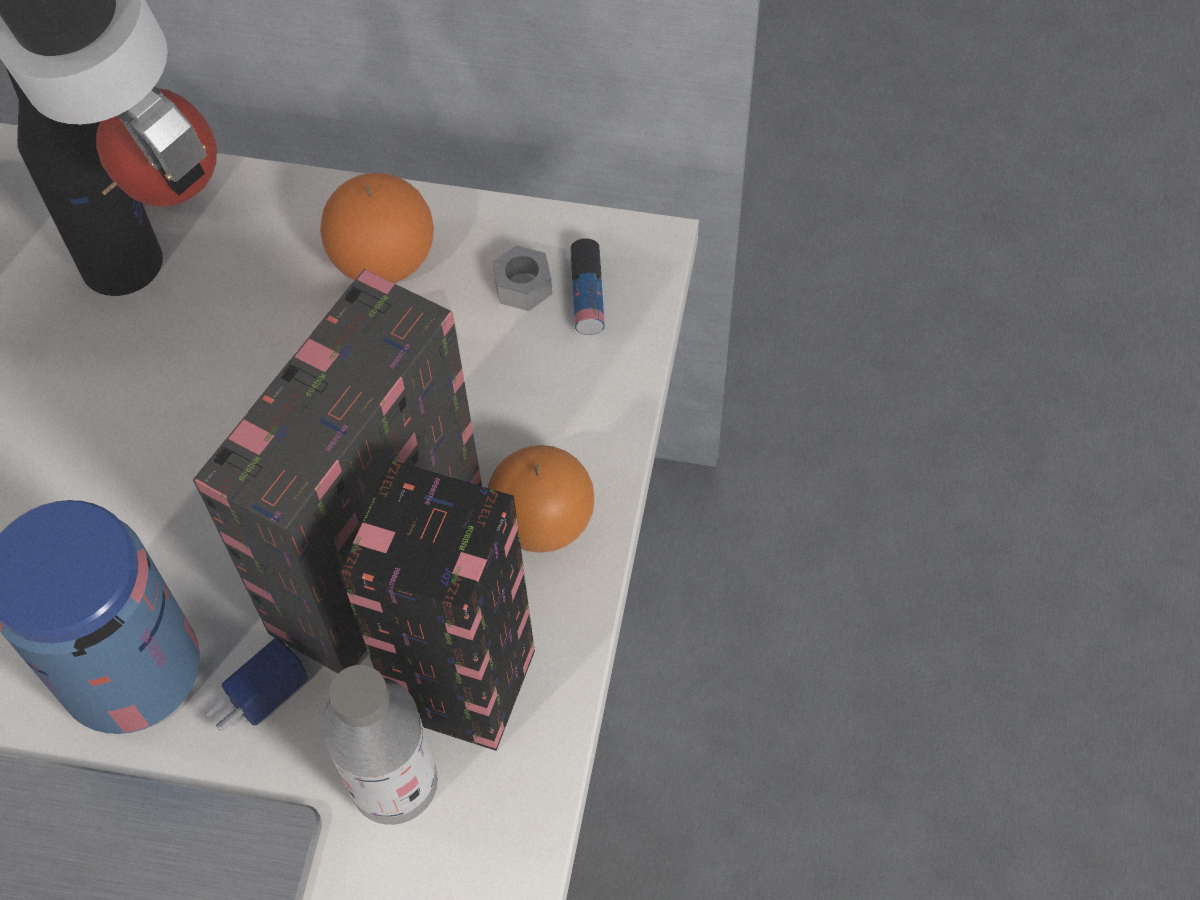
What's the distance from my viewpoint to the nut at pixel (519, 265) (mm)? 1146 mm
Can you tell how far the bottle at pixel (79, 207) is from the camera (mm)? 1064 mm
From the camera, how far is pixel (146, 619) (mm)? 899 mm
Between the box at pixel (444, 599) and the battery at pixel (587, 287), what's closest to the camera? The box
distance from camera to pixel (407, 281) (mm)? 1153 mm
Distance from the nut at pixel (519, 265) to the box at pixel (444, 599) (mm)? 406 mm
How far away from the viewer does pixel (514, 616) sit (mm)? 914 mm
